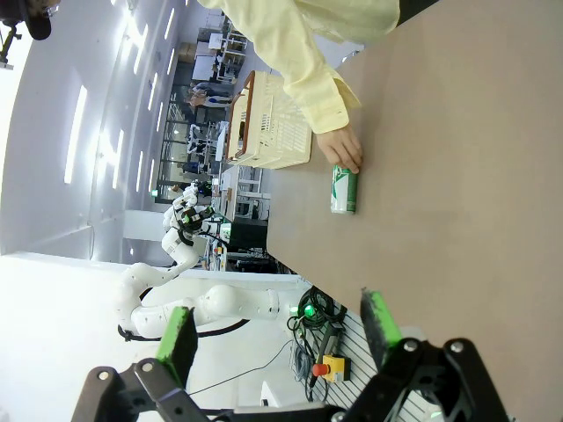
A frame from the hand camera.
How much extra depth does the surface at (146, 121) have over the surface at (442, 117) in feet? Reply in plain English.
My estimate is 15.5 feet.

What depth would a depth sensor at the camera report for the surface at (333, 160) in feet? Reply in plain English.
Its depth is about 2.1 feet.

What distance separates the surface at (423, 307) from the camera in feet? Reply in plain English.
Depth: 1.5 feet.

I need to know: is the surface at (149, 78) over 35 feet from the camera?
No

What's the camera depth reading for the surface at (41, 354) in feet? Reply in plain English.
That's 4.7 feet.

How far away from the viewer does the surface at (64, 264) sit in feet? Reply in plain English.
The surface at (64, 264) sits about 5.5 feet away.

